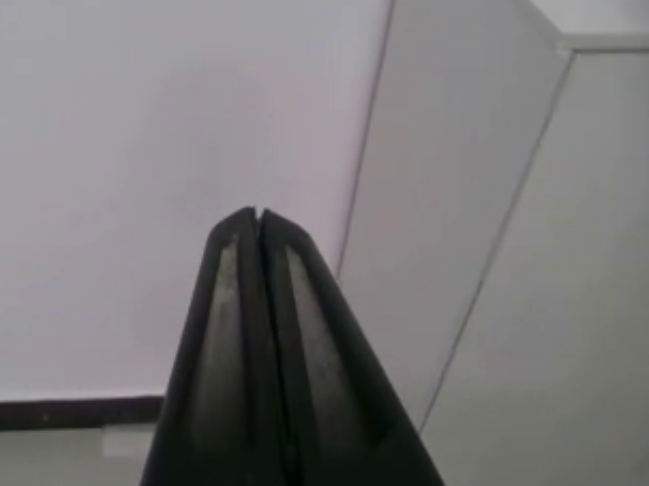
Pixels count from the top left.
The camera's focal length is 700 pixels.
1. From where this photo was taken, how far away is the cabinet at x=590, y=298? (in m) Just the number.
0.540
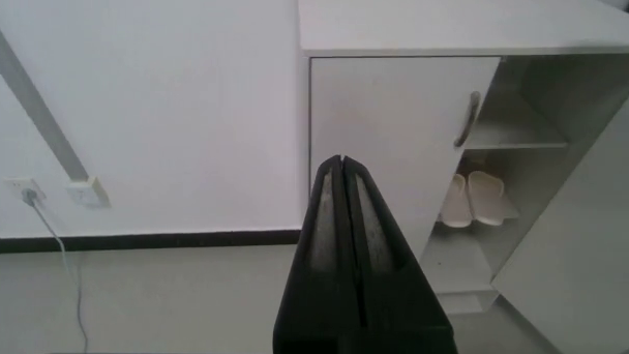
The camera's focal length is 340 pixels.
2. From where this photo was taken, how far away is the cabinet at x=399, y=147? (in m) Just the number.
0.515
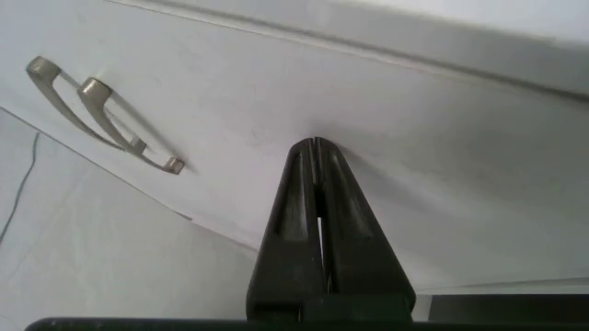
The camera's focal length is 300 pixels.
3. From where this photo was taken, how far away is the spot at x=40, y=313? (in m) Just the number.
0.851
